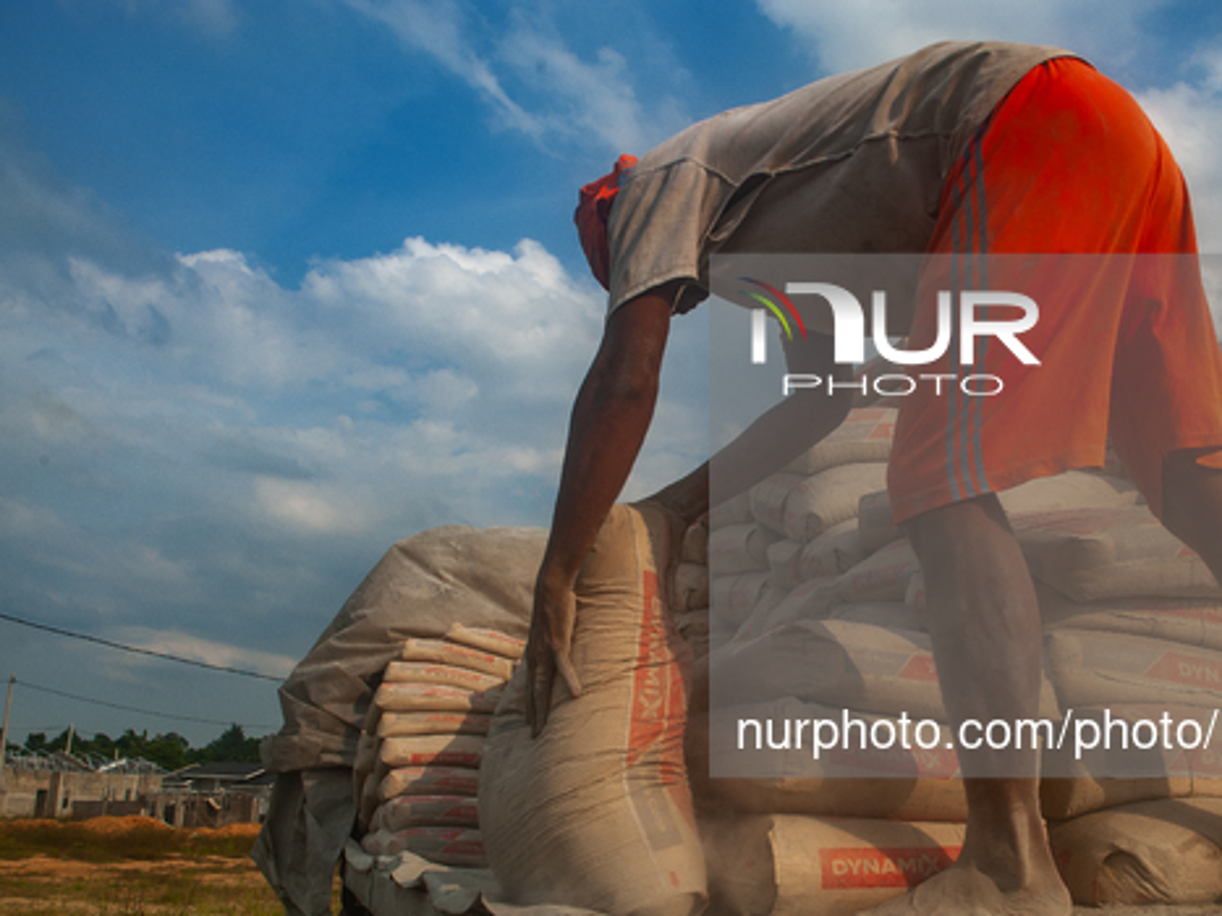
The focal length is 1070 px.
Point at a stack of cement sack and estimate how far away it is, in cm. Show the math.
Pixel: (430, 747)
Opposite edges: (404, 851), (464, 626)
Span in pixels = √((464 − 404)² + (851 − 626)²) = 233 px
Physical span ≈ 56.7 cm
Depth = focal length × physical span / span in pixels = 1070 × 56.7 / 233 = 260.4 cm
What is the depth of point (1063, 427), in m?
1.394
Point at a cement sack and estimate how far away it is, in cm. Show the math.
Pixel: (605, 747)
Opposite edges: (584, 904), (637, 506)
Span in pixels = √((637 − 584)² + (904 − 506)²) = 402 px
Physical span ≈ 58.3 cm
Depth = focal length × physical span / span in pixels = 1070 × 58.3 / 402 = 155.2 cm
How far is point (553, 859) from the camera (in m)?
1.490
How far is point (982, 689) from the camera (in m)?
1.295
